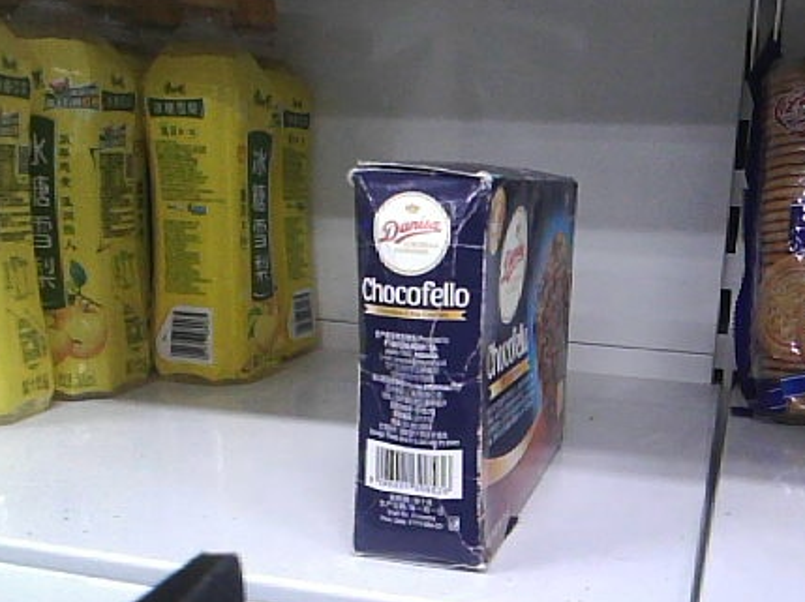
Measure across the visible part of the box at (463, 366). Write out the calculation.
Actual size ≈ 12.1 cm
Edges: (463, 164), (463, 567)
Apparent size = 567 − 164 = 403 px
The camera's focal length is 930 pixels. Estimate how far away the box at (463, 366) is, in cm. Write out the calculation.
Depth = focal length × actual size ÷ apparent size = 930 × 12.1 ÷ 403 = 27.9 cm
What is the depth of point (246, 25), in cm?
53.5
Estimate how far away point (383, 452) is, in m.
0.28
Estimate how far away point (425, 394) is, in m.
0.27
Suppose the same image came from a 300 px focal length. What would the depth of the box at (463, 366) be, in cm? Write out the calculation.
Depth = focal length × actual size ÷ apparent size = 300 × 12.1 ÷ 403 = 9.0 cm
